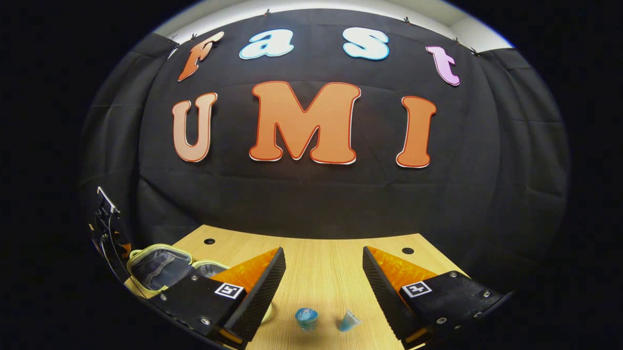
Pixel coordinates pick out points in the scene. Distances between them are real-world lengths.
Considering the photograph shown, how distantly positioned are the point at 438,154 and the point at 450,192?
202 mm

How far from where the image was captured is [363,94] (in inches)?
18.45

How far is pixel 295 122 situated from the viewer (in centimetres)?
50.7

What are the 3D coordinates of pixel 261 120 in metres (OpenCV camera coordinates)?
(-0.160, -0.202, 0.512)

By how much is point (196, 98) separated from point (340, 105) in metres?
0.553

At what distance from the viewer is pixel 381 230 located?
0.602 metres

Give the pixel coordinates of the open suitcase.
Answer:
[160, 267]

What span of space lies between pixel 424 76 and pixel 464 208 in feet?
2.188

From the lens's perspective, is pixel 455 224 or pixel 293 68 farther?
pixel 455 224

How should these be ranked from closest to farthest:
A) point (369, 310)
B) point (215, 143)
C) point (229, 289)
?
point (229, 289) < point (369, 310) < point (215, 143)

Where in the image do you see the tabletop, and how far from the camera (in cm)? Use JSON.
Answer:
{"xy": [325, 254], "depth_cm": 55.6}

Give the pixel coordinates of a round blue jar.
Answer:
(305, 317)

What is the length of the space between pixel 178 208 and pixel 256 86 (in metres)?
0.714

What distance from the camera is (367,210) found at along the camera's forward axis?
0.577 metres

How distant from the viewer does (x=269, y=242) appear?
0.621m

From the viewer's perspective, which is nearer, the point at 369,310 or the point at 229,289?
the point at 229,289

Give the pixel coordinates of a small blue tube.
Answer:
(348,321)

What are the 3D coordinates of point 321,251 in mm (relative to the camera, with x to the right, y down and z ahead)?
(35, 318, 574)

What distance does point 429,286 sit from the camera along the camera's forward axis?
54 millimetres

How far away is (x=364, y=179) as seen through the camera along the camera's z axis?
54.3 cm

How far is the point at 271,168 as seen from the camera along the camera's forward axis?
55.7cm
